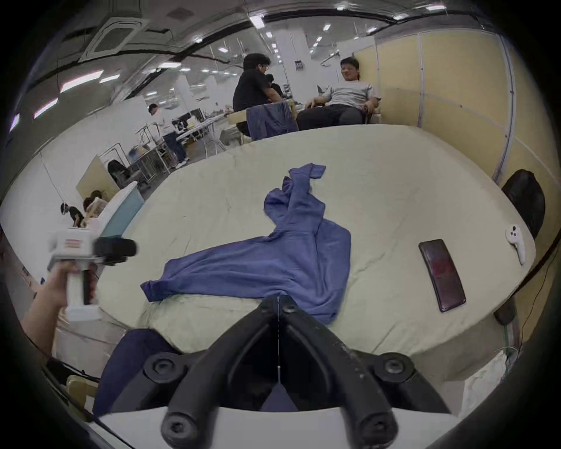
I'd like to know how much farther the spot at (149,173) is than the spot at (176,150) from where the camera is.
637 mm
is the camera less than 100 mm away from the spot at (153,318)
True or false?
False
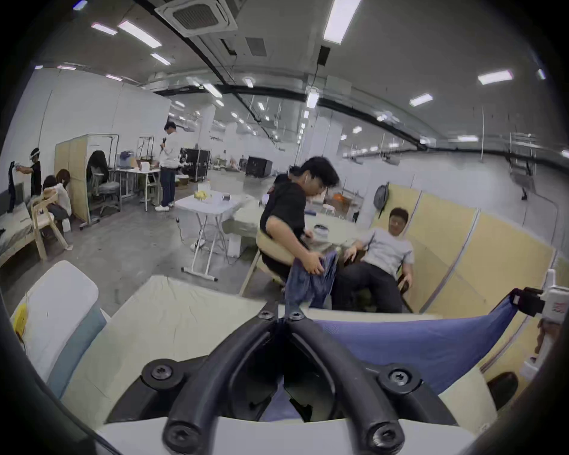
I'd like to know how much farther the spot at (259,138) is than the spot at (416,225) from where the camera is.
4799 mm
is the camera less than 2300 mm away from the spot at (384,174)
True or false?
False
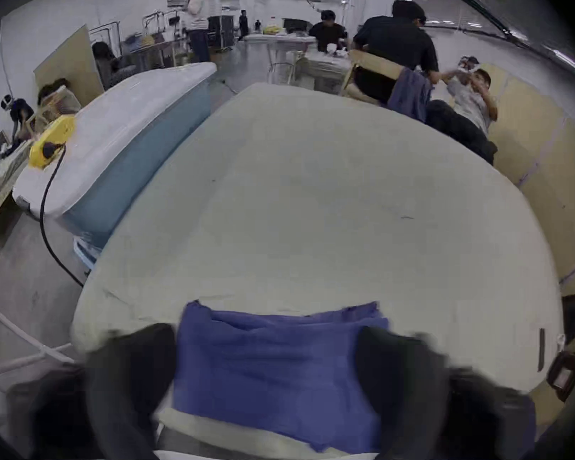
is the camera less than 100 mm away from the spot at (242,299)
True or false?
False
